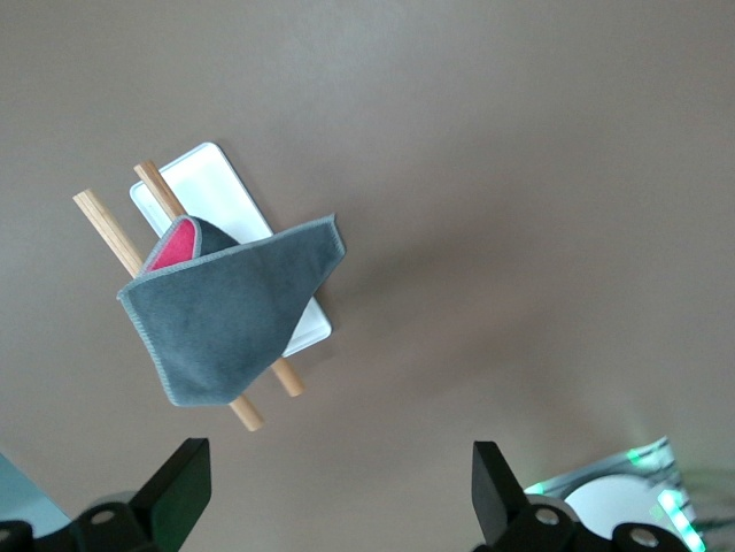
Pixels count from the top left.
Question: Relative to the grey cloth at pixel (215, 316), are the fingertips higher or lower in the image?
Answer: lower

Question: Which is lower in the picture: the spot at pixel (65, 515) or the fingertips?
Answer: the spot at pixel (65, 515)

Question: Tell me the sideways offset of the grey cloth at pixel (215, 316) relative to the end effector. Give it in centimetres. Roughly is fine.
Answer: left by 12

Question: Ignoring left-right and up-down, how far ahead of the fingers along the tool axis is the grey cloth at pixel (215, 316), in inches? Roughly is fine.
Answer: 8

